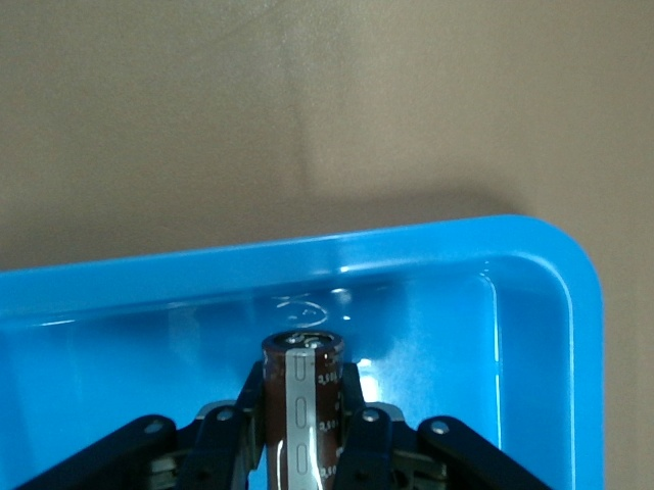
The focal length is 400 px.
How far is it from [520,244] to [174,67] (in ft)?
0.442

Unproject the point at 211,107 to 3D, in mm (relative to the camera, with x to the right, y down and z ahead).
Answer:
(-43, -52, 143)

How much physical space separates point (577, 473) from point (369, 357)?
88mm

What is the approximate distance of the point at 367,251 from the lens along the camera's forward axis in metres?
0.124

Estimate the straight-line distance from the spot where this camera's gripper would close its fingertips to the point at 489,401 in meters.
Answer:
0.080

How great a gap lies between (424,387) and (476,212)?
0.076 metres

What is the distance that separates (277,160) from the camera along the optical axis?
14.9 centimetres

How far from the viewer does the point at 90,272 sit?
0.116 metres

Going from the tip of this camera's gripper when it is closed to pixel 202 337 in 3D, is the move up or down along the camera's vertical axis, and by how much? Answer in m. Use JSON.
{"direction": "up", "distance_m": 0.028}

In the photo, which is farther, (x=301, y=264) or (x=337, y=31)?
(x=337, y=31)

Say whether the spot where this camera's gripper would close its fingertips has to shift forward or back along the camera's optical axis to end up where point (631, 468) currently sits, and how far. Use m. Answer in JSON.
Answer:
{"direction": "forward", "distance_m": 0.023}

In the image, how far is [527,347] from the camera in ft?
0.511

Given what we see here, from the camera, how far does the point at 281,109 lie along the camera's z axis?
0.146 m

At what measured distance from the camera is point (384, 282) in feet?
0.514

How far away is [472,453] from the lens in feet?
0.324

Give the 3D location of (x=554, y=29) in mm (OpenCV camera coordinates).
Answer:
(88, -86, 153)

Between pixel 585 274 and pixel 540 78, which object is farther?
pixel 540 78

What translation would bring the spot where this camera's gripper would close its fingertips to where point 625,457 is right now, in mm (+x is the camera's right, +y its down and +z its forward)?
(150, 36, 21)

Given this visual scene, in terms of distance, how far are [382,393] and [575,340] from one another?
0.245 feet

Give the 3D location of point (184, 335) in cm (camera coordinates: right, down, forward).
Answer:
(-5.6, 3.3, 15.1)

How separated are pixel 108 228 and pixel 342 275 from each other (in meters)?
0.090

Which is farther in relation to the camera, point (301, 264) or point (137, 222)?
point (137, 222)

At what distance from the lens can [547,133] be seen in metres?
0.159

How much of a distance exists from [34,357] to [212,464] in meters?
0.101

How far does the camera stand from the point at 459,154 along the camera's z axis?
0.512 feet
